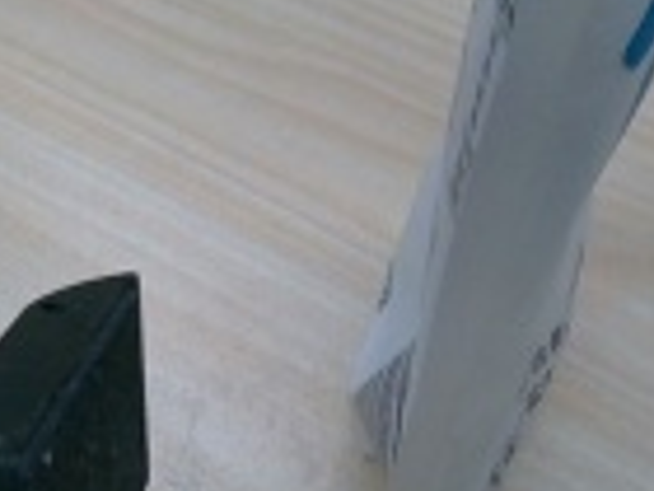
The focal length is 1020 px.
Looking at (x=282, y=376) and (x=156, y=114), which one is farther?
(x=156, y=114)

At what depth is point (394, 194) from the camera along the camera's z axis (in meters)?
0.227

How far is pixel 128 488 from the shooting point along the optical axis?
0.306 feet

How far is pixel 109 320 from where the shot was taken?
0.091m

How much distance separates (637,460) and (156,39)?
15.4 cm

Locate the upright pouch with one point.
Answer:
(539,161)

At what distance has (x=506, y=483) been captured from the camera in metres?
0.180

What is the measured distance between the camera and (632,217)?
0.747ft

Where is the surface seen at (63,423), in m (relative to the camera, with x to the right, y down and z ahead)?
(-0.019, 0.013, 0.075)

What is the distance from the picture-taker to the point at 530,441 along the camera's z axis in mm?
187

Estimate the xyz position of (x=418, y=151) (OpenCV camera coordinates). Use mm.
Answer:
(21, -22, 237)

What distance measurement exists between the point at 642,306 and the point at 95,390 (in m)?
0.152

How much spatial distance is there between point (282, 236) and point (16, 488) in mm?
151

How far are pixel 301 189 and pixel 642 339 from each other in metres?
0.079

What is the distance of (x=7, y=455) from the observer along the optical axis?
69 millimetres

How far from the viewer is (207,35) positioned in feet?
0.856
